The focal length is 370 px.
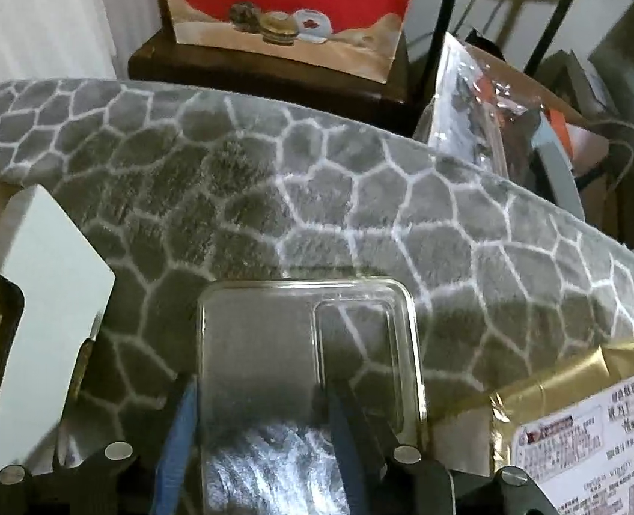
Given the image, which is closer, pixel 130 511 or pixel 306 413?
pixel 130 511

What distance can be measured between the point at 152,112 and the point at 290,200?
0.294 ft

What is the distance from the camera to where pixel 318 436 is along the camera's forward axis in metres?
0.12

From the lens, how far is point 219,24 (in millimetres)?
439

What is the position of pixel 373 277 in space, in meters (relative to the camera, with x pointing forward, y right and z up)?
(0.145, 0.022, -0.008)

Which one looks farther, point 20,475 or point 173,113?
point 173,113

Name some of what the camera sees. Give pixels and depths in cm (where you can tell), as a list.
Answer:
- white label (602, 440)
- grey patterned blanket (271, 188): 15.6 cm
- clear phone case (306, 344)

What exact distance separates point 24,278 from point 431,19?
0.94 meters

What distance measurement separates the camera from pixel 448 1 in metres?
0.55

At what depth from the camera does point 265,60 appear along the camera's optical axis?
477 mm

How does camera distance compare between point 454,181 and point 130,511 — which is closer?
point 130,511

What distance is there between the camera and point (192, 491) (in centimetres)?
10.1

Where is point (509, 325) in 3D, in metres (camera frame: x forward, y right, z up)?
(0.146, 0.086, -0.028)

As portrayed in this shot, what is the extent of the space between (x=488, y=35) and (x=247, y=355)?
3.195ft

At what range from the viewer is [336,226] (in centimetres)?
15.2

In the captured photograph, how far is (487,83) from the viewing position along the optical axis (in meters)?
0.48

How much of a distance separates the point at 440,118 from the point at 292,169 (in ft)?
1.02

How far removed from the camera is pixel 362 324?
13.6 centimetres
